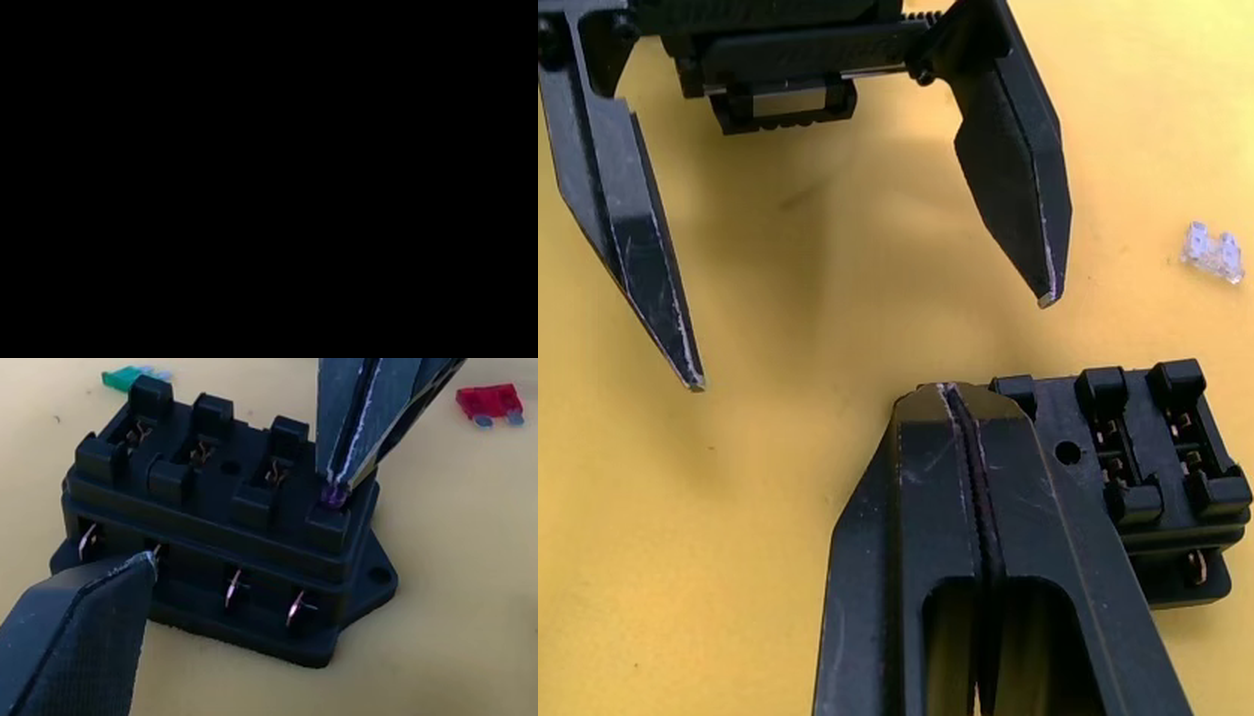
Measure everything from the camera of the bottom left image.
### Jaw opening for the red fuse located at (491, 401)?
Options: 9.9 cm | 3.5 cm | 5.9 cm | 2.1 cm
2.1 cm

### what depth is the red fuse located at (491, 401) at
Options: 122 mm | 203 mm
203 mm

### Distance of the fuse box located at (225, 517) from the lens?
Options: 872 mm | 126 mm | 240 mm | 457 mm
126 mm

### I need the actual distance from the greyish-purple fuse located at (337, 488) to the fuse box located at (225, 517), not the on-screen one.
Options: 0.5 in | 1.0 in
1.0 in

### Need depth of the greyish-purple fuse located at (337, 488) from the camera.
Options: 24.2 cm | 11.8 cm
11.8 cm

